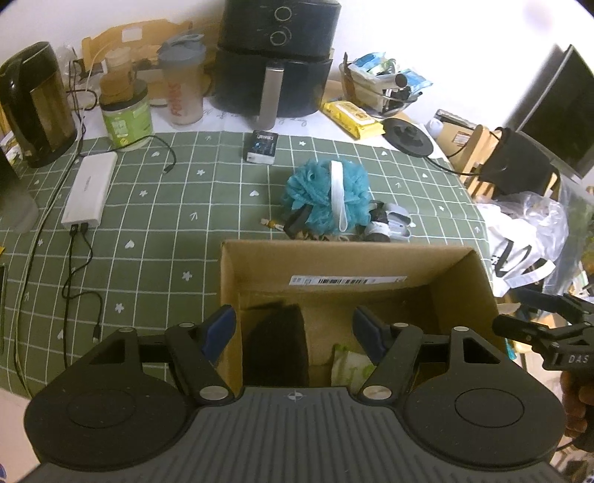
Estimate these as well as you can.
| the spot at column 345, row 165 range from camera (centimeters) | 37.3 |
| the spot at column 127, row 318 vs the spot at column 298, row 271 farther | spot at column 127, row 318 |
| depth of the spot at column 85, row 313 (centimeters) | 29.5 |
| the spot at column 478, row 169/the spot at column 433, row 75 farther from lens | spot at column 433, row 75 |
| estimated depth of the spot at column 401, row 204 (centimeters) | 50.3 |
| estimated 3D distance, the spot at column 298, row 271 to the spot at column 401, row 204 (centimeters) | 34.1 |
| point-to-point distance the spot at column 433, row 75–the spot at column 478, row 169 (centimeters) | 44.9 |
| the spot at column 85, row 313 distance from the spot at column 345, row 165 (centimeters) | 42.6 |
